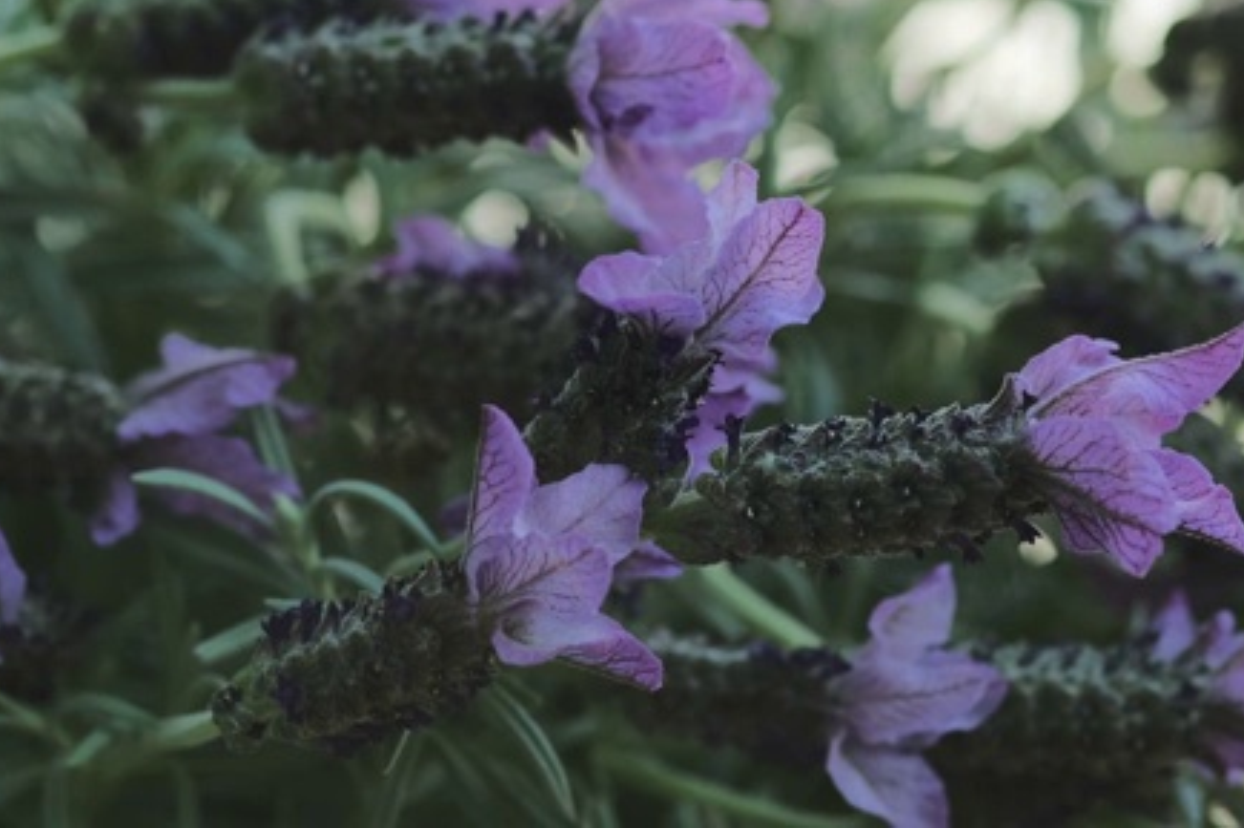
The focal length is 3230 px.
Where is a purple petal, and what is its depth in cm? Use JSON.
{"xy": [1139, 382], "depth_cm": 20.1}
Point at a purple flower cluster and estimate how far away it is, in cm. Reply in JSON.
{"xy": [723, 290], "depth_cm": 20.6}
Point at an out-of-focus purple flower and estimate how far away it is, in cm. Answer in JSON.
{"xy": [669, 70], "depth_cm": 23.0}
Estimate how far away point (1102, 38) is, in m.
0.32
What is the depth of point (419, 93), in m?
0.23
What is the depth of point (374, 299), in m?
0.24
